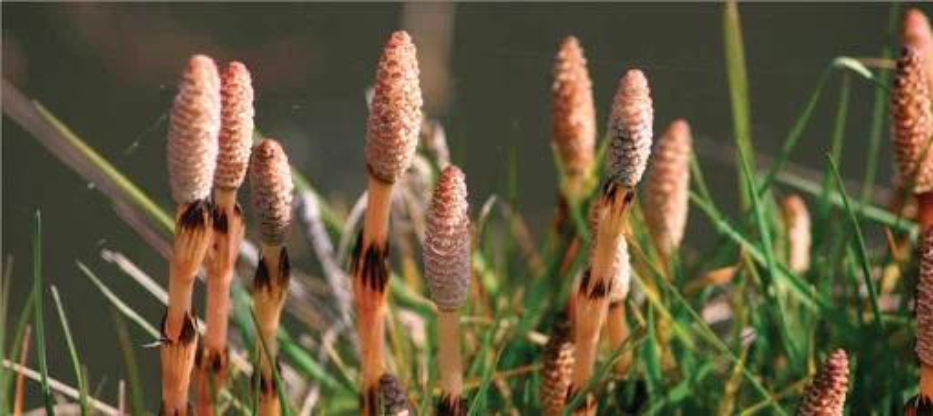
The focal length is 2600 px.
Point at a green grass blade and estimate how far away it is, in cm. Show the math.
Location: (771, 265)
Endpoints: (740, 150), (797, 367)
Size in the image = √((797 − 740)² + (367 − 150)²) = 224 px
Real size ≈ 5.4 cm
Depth = focal length × real size / size in the image = 2600 × 5.4 / 224 = 62.7 cm
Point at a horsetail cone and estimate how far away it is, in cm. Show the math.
Location: (394, 110)
Endpoints: (387, 181), (403, 31)
Size in the image = √((403 − 387)² + (181 − 31)²) = 151 px
Real size ≈ 2.9 cm
Depth = focal length × real size / size in the image = 2600 × 2.9 / 151 = 49.9 cm
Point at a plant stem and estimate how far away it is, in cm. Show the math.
Location: (449, 354)
Endpoints: (447, 311), (452, 398)
Size in the image = √((452 − 447)² + (398 − 311)²) = 87 px
Real size ≈ 1.8 cm
Depth = focal length × real size / size in the image = 2600 × 1.8 / 87 = 53.8 cm
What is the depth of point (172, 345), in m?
0.524
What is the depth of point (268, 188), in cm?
53.0
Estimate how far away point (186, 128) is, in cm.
48.6
